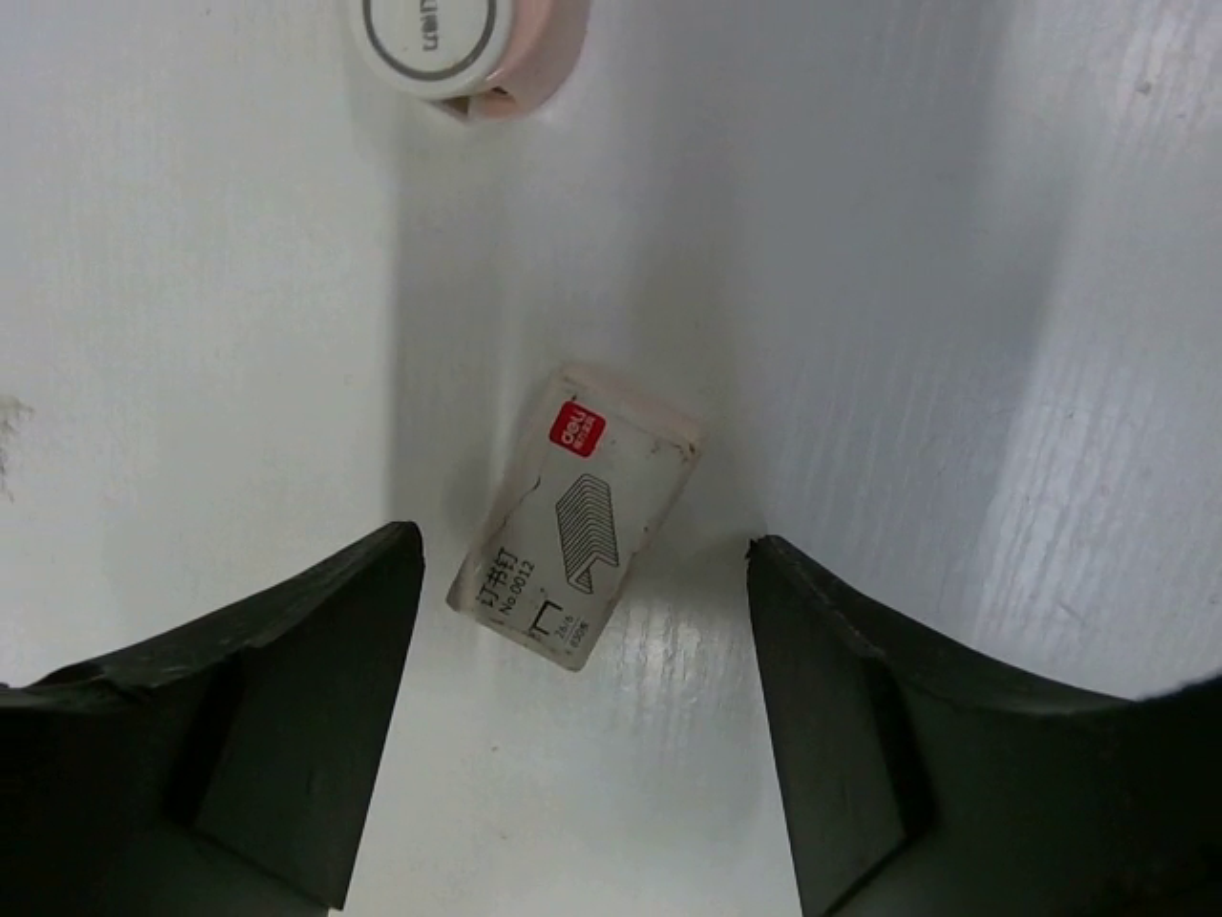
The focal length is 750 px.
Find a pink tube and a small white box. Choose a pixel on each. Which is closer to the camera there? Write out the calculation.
Pink tube: pixel (461, 39), depth ~ 11.1 cm
Small white box: pixel (577, 518), depth ~ 14.1 cm
Comparison: 11.1 < 14.1
Answer: pink tube
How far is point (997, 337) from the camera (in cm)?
13.4
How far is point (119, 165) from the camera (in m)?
0.152
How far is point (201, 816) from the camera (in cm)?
7.4
